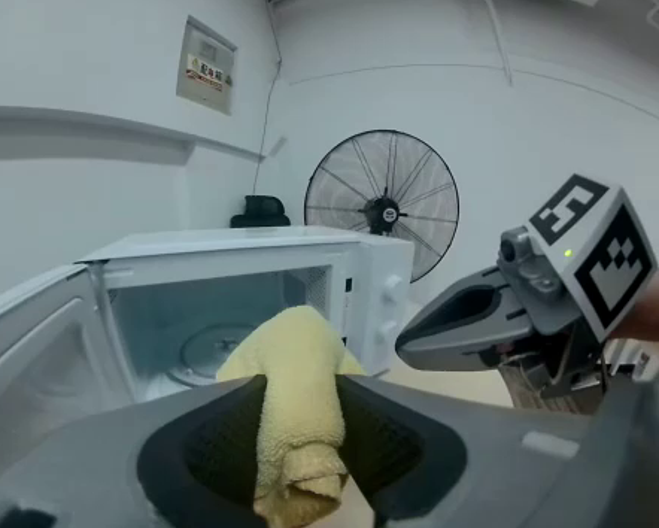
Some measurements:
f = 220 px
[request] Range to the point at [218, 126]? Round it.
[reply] roughly 4 ft
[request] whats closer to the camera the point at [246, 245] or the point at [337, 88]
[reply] the point at [246, 245]
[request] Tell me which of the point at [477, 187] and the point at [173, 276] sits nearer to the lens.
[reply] the point at [173, 276]
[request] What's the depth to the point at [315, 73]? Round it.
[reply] roughly 5 ft
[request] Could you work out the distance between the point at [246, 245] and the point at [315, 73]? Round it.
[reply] roughly 6 ft
